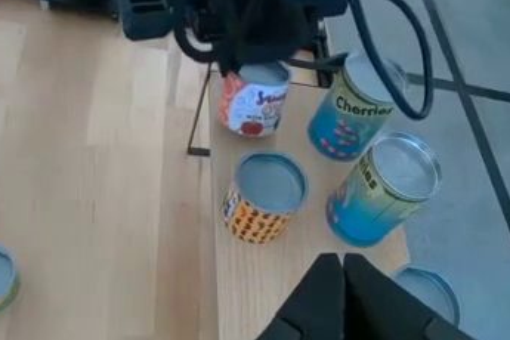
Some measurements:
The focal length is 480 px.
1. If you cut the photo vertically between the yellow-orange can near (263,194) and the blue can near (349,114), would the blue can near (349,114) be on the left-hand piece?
No
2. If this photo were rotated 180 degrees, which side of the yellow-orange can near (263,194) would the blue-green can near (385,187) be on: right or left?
Left
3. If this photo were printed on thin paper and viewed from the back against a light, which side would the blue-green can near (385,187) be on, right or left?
Left
